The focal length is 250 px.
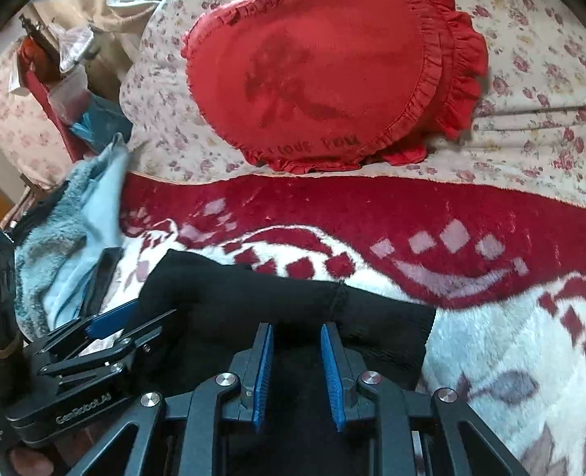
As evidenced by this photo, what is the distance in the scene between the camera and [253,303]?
0.141 m

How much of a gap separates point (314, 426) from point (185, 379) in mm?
89

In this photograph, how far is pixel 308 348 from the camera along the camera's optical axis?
0.128m

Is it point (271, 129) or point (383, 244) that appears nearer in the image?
point (383, 244)

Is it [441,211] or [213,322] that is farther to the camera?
[441,211]

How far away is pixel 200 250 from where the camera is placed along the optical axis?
0.265 metres

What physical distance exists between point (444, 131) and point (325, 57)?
0.172 meters

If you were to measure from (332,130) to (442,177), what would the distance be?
142mm

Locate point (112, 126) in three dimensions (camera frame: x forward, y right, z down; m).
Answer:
(0.773, -0.743, -0.492)

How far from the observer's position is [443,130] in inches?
10.22

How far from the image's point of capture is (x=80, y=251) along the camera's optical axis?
0.383 meters

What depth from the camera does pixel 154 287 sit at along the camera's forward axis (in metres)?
0.166

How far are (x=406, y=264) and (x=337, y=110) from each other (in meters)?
0.196

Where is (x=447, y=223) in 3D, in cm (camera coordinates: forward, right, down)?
(17.2, 12.2, -1.5)

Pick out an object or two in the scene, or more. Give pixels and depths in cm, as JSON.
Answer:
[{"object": "ribbed cuff", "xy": [393, 337], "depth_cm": 11.2}]

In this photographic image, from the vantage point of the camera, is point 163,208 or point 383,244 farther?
point 163,208

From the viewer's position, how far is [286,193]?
281mm

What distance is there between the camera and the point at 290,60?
0.780ft
